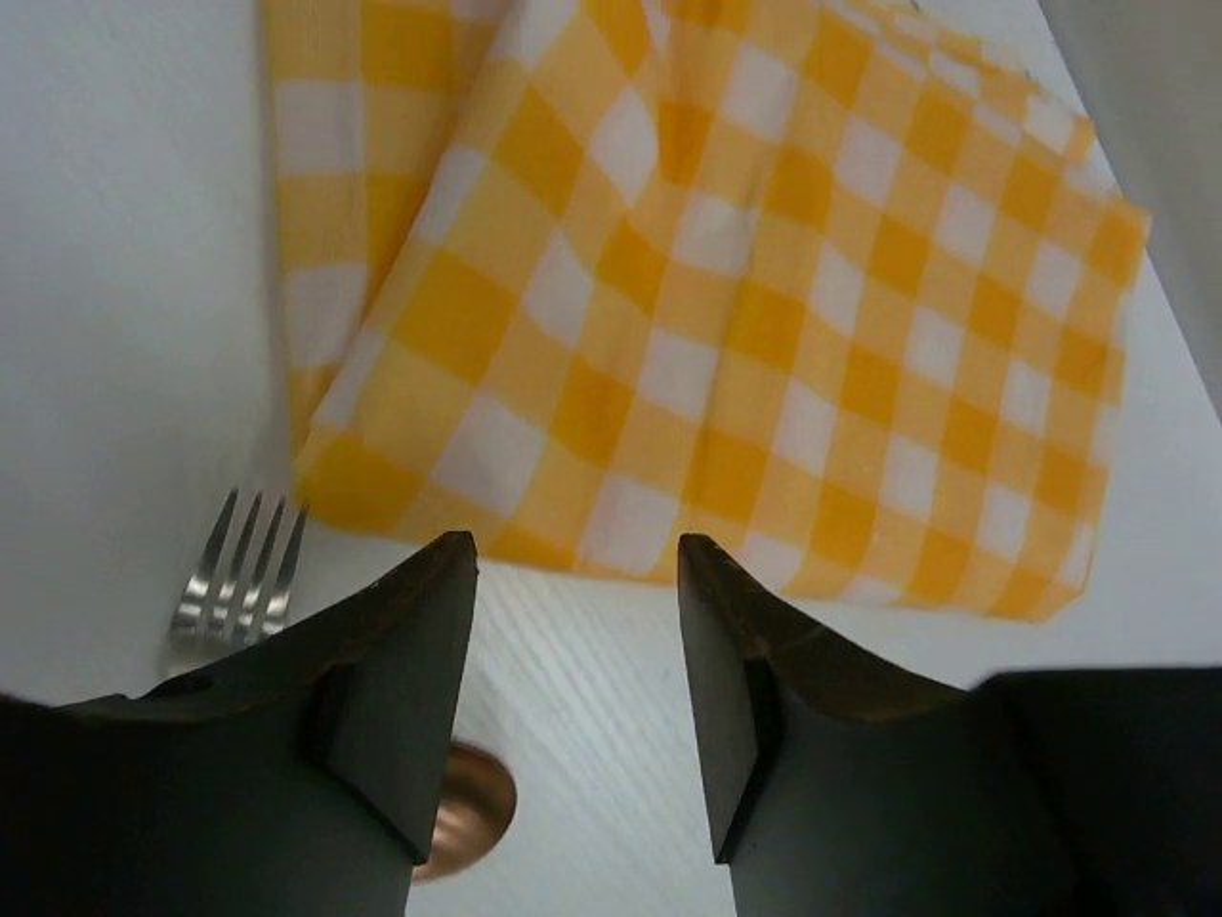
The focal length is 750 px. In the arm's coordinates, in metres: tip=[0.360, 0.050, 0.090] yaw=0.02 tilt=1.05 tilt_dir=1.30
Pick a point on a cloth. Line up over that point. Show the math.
Cloth: at (766, 277)
Where the gripper would land: (501, 548)
Error right in the image ≈ 0.090 m
Error up in the image ≈ 0.087 m
Image right, in the arm's axes = (cos(yaw), sin(yaw)) = (cos(0.02), sin(0.02)) = (1.000, 0.020)
Image up, in the arm's axes = (-sin(yaw), cos(yaw)) = (-0.020, 1.000)
Move = error right × image right + error up × image up = 0.090 × (1.000, 0.020) + 0.087 × (-0.020, 1.000) = (0.088, 0.089) m
Goal = tip + move = (0.360, 0.050) + (0.088, 0.089) = (0.448, 0.139) m
Distance to move = √(0.088² + 0.089²) = 0.125 m
Lined up before the move (within 0.02 m)? 0.125 ≥ 0.02, so no
